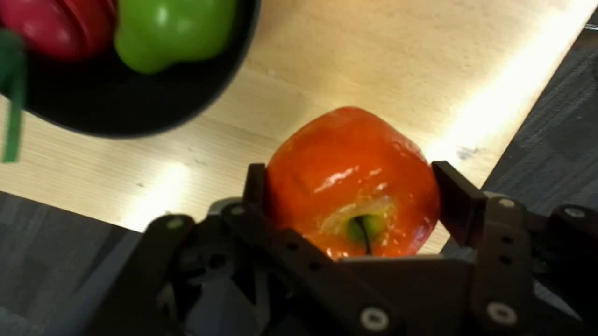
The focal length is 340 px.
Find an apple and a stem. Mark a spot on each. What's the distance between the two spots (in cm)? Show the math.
Apple: at (345, 159), depth ≈ 13.3 cm
Stem: at (364, 233), depth ≈ 14.0 cm
Offset across the image ≈ 3.1 cm
Depth offset = 14.0 - 13.3 = 0.7 cm
Total distance = sqrt(offset across the image^2 + depth offset^2) = sqrt(3.1^2 + 0.7^2) = 3.2 cm
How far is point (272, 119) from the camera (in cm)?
25.9
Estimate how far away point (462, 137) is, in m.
0.254
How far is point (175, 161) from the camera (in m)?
0.277
